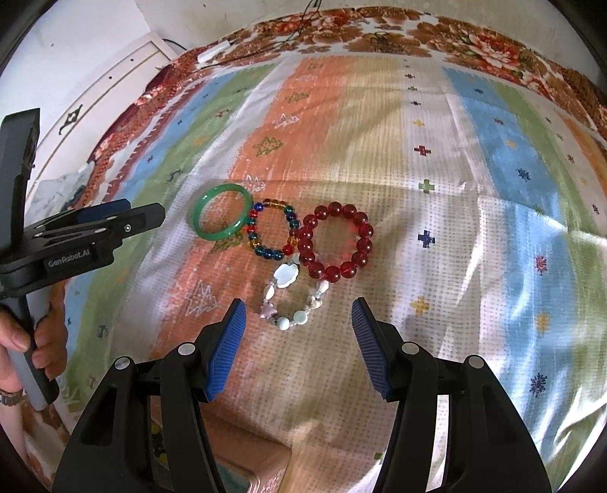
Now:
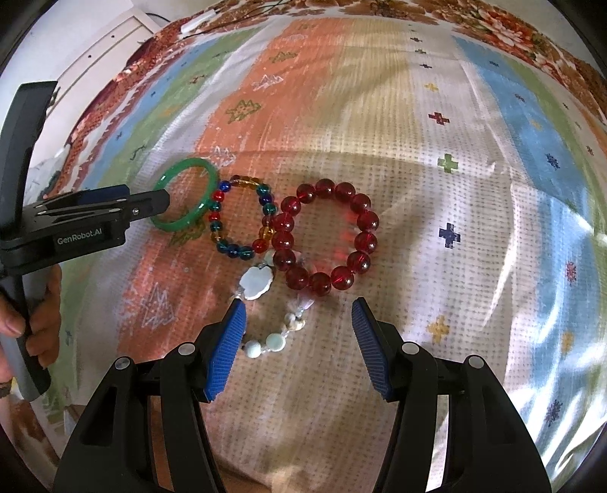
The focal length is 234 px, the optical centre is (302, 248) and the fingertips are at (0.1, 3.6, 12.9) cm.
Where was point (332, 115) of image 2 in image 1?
[339, 152]
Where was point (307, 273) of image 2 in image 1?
[323, 266]
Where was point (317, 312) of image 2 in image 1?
[330, 295]
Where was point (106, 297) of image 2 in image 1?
[149, 293]
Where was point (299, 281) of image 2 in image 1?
[318, 272]
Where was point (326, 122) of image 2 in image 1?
[335, 158]
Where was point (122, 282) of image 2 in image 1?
[167, 280]
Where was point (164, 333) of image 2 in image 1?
[207, 318]
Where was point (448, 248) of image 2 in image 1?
[425, 248]
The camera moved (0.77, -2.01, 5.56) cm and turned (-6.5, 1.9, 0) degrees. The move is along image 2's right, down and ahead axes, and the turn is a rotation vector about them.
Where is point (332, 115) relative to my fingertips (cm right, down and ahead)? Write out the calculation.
Same point in image 1: (339, 152)
Lens distortion: too large to triangulate
Estimated depth ≈ 17.7 cm
Right of the camera ≈ 2.6 cm
Down from the camera ≈ -11.5 cm
Offset = (right, down, depth) - fingertips = (2.6, -11.5, 17.7) - (0.1, 3.6, 12.9) = (2.5, -15.1, 4.8) cm
Would the fingertips close on that exact spot? no
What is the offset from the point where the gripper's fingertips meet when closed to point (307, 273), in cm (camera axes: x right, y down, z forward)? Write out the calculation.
Same point in image 1: (323, 266)
Lens distortion: small
Without the rotation = (323, 266) rotated by (6.5, -1.9, 0) degrees = (315, 239)
Disparity in y = 239 - 273 = -34 px
Pixels from centre = 239 - 248 = -9 px
Depth = (focal length * move down - pixels from centre * move ahead) / disparity = (234 * (-2.01) - (-9) * 5.56) / (-34) = (-470.34 - (-50.04)) / (-34) = -420.3 / (-34) = 12.4 cm
Right of the camera = (x - centre x) * depth / focal length = (307 - 302) * 12.4 / 234 = 0.3 cm
Down from the camera = (y - centre y) * depth / focal length = (273 - 248) * 12.4 / 234 = 1.3 cm
Offset = (right, down, depth) - fingertips = (0.3, 1.3, 12.4) - (0.1, 3.6, 12.9) = (0.2, -2.3, -0.5) cm
Would the fingertips close on that exact spot? no
